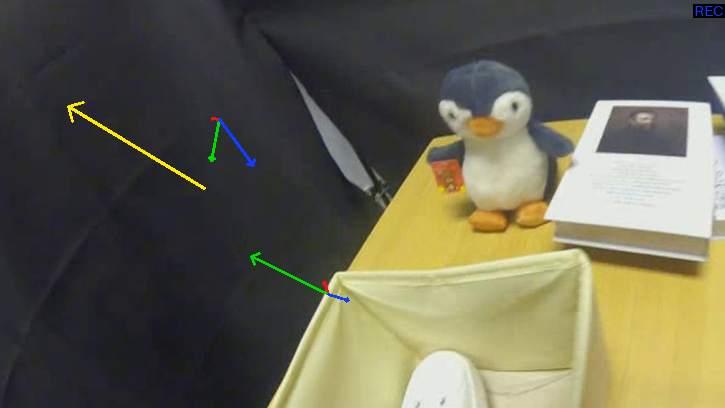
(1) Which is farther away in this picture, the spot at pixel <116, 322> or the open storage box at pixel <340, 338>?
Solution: the spot at pixel <116, 322>
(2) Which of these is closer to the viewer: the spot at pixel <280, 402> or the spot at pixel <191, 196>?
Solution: the spot at pixel <280, 402>
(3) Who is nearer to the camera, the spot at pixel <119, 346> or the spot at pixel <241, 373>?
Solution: the spot at pixel <119, 346>
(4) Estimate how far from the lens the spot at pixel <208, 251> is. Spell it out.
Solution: seventy-nine centimetres
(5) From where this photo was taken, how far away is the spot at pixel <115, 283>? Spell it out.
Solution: sixty-five centimetres
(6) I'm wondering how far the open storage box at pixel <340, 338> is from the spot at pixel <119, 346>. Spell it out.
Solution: fifty-nine centimetres
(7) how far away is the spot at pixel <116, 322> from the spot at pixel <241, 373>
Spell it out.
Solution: thirty-two centimetres
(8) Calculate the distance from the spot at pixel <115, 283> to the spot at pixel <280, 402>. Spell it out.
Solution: fifty-nine centimetres
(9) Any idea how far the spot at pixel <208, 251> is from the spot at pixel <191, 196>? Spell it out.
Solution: thirteen centimetres
